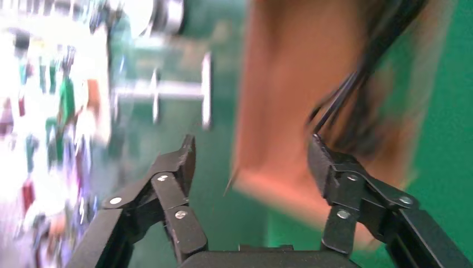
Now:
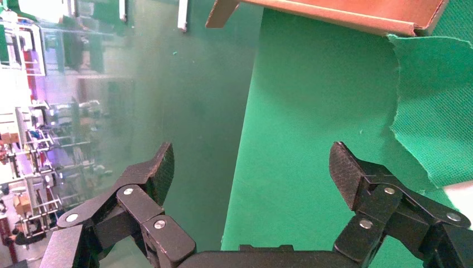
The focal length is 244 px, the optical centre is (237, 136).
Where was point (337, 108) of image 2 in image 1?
hidden
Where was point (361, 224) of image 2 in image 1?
on the gripper
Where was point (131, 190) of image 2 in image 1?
on the gripper
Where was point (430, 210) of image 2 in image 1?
on the gripper
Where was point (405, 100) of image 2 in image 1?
hidden
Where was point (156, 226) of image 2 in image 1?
on the gripper
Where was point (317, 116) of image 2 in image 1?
hidden
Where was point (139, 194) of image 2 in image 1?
on the gripper
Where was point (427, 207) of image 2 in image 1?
on the gripper
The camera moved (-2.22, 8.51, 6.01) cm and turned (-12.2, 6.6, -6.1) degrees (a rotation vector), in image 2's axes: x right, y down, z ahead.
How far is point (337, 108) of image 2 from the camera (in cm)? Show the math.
Same point in image 1: hidden, so can't triangulate
Depth ~ 24.2 cm
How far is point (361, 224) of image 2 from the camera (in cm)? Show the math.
Same point in image 1: it moves with the camera, so can't triangulate
Depth ~ 8.4 cm
